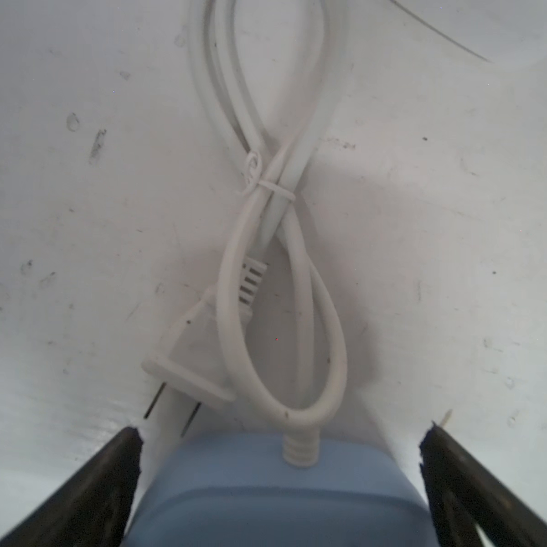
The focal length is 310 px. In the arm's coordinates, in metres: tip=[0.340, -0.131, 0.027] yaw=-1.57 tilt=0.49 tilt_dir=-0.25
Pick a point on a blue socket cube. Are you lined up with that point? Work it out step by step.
Blue socket cube: at (270, 493)
Spot straight below the gripper: (270, 416)
Offset right in the picture: about -0.003 m
Offset up in the picture: about -0.008 m
Picture right, in the arm's axes = (cos(yaw), sin(yaw)) = (cos(-1.57), sin(-1.57)) = (0.001, -1.000)
Picture up, in the arm's axes = (-sin(yaw), cos(yaw)) = (1.000, 0.001)
Move = offset right * picture right + offset up * picture up = -0.003 * (0.001, -1.000) + (-0.008) * (1.000, 0.001) = (-0.008, 0.003) m
New position = tip + move = (0.340, -0.131) + (-0.008, 0.003) = (0.332, -0.128) m
Length of the move = sqrt((-0.008)^2 + 0.003^2) = 0.009 m
Lined up (within 0.02 m)? 0.009 < 0.02, so yes
